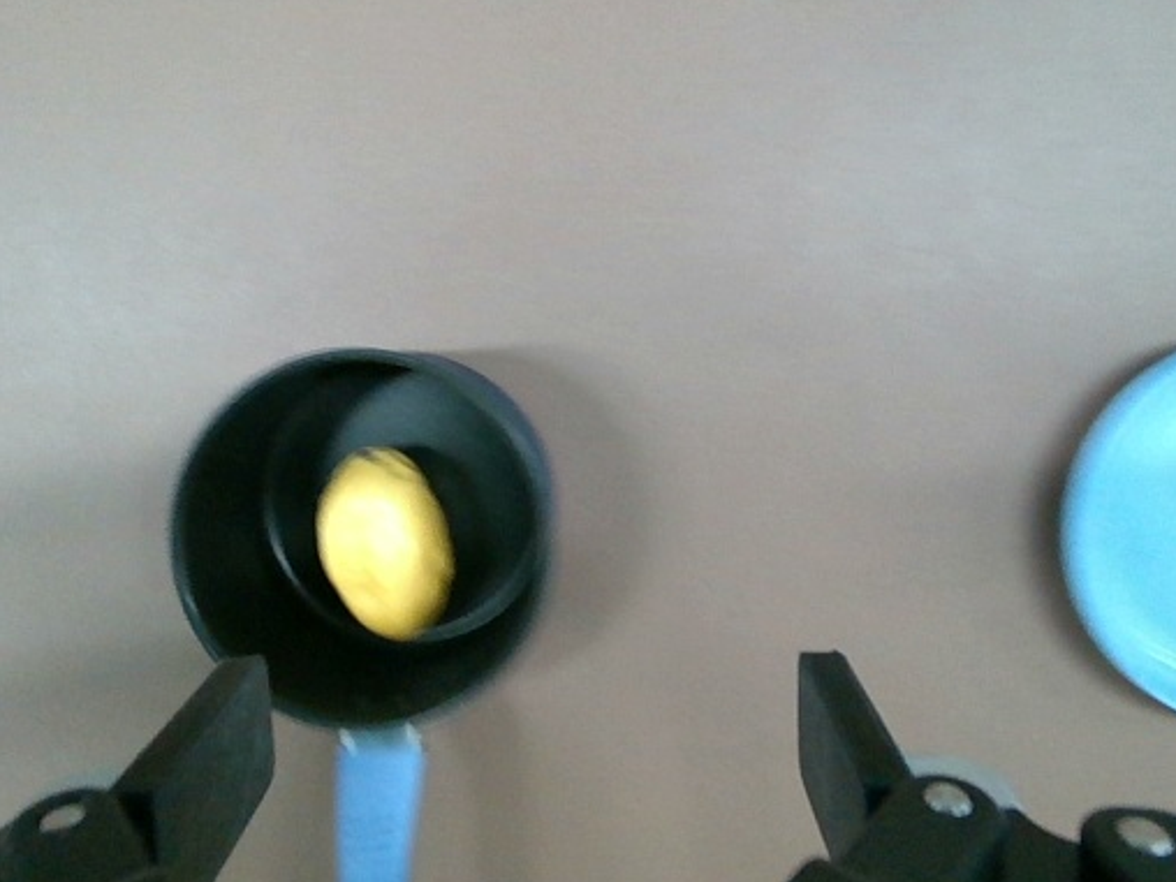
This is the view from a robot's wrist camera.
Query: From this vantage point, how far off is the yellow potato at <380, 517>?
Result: 42.7 centimeters from the camera.
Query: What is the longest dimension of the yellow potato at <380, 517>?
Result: I make the yellow potato at <380, 517> about 9.0 centimeters.
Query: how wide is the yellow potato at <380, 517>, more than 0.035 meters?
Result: Yes.
